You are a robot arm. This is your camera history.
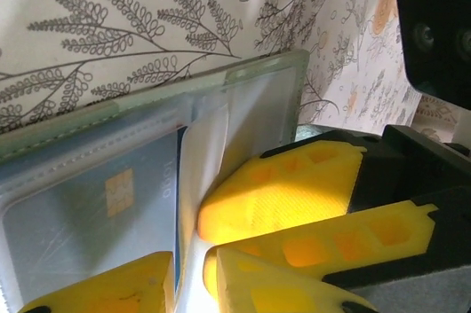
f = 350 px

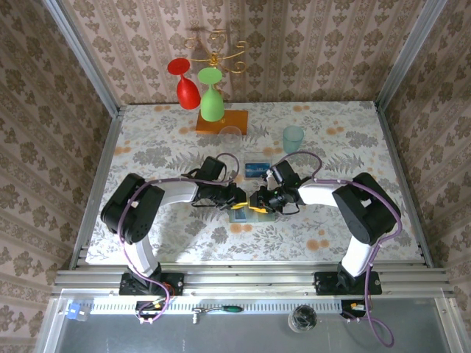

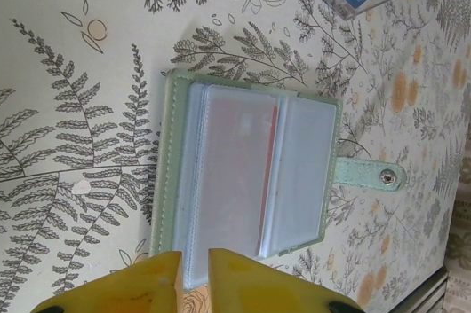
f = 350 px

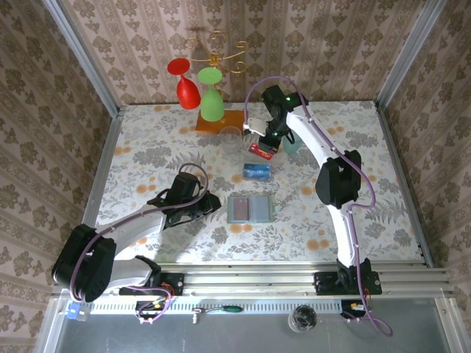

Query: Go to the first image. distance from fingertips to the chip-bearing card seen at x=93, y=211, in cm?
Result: Roughly 3 cm
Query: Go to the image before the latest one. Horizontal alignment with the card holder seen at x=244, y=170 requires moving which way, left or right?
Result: Right
